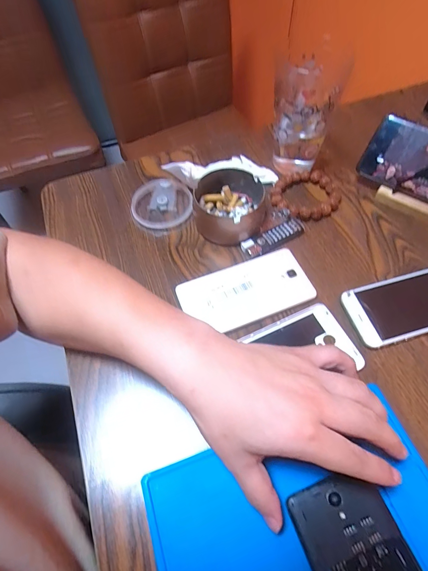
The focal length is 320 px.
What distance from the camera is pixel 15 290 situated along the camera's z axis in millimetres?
279

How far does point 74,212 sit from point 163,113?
739mm

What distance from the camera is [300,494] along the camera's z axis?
0.263 meters

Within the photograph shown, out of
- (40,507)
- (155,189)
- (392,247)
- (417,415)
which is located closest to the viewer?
(40,507)

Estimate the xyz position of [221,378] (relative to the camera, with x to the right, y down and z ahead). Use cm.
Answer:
(0.6, 6.7, 23.2)

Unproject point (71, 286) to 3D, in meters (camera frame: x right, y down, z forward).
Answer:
(-0.123, 0.001, 0.277)

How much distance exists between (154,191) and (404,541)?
441mm

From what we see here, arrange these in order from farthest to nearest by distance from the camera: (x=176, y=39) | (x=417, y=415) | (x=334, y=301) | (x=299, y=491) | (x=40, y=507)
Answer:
1. (x=176, y=39)
2. (x=334, y=301)
3. (x=417, y=415)
4. (x=299, y=491)
5. (x=40, y=507)

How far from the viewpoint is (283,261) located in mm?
371

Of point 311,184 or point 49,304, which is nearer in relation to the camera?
point 49,304

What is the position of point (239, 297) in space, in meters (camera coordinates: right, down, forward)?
(0.027, 0.013, 0.352)

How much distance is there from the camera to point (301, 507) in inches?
10.05

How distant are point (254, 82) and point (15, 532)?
1423mm

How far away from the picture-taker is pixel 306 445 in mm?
214

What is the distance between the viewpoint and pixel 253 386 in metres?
0.230

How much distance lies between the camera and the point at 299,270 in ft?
1.206

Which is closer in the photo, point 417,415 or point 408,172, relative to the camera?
point 417,415

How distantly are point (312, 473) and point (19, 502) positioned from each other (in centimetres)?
22.1

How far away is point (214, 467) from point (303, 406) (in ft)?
0.362

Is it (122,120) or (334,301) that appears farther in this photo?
(122,120)

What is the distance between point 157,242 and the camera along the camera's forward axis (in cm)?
40.7

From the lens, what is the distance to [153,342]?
0.246 meters

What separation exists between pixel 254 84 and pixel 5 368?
1.263 meters
